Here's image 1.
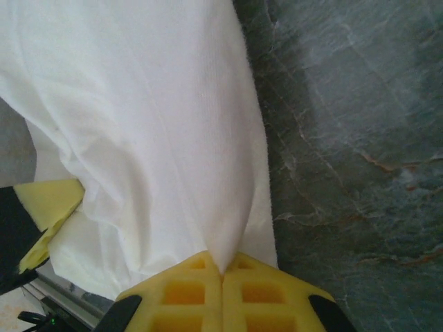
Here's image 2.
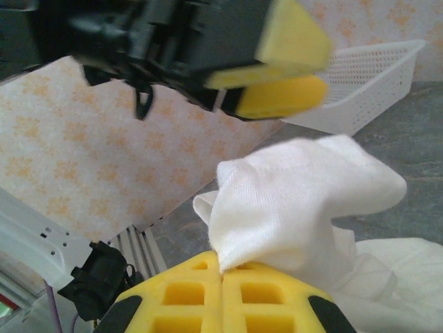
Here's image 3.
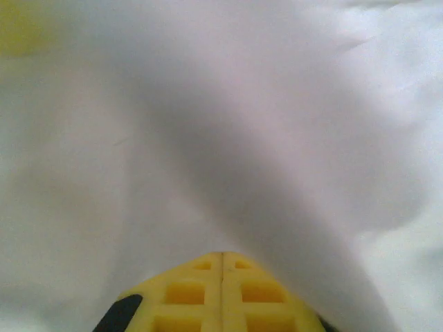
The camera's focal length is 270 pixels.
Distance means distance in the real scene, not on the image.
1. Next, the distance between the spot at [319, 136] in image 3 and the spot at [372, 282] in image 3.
12.2 cm
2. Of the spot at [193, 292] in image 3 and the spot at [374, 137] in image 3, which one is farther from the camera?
the spot at [374, 137] in image 3
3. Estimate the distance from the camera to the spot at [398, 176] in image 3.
20.9 cm
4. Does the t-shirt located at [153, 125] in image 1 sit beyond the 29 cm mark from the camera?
no
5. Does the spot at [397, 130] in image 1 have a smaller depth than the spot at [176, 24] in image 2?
yes
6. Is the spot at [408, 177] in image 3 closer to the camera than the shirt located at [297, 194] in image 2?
no
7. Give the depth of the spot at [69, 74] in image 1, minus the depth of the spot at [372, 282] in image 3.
-2.2 cm
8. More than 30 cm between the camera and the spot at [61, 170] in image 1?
no
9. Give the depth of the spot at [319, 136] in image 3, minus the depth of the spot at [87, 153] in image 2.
-42.0 cm
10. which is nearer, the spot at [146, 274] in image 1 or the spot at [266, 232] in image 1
the spot at [266, 232] in image 1
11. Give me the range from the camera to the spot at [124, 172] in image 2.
70.9 cm
